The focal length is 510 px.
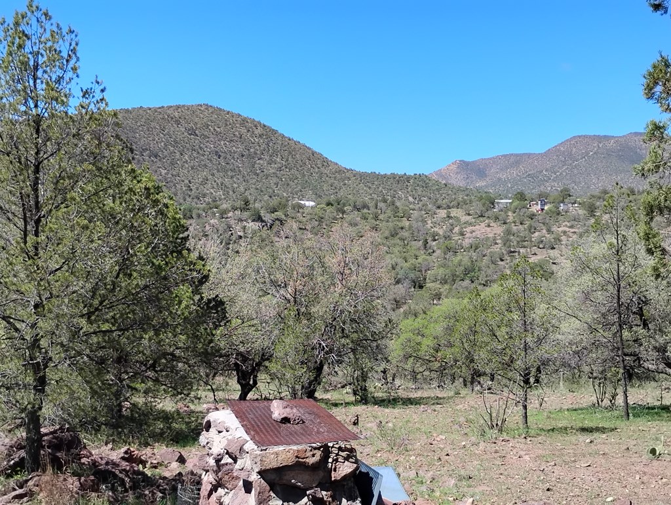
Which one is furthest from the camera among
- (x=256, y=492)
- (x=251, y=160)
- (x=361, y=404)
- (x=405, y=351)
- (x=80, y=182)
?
(x=251, y=160)

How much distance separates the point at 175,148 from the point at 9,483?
64772mm

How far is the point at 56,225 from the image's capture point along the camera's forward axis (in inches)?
290

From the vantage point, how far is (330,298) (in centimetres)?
1959

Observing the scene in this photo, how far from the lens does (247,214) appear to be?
53.6 meters

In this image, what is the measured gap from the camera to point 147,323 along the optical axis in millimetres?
8586

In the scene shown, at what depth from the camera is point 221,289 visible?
1895 cm

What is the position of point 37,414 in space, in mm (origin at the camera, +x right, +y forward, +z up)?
(-4294, 7355, -2334)

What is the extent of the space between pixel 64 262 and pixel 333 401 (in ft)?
54.5

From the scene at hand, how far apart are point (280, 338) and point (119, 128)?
35.9 ft

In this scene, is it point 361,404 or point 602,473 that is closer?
point 602,473

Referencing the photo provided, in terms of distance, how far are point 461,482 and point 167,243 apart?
7.06 metres

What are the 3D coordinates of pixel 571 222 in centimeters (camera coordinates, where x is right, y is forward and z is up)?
(2677, 5781, 342)

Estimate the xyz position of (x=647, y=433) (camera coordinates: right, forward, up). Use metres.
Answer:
(8.07, 13.22, -4.69)

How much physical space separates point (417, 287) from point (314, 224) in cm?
1281

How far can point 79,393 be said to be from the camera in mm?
7375

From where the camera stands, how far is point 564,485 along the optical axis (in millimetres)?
8977

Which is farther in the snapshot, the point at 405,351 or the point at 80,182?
the point at 405,351

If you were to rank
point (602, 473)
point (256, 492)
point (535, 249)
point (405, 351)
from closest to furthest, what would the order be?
point (256, 492) < point (602, 473) < point (405, 351) < point (535, 249)

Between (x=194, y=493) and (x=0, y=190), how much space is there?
5407 mm

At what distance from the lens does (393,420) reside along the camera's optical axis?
16406mm

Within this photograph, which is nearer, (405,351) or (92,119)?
(92,119)

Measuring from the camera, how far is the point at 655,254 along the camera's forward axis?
14.1 m
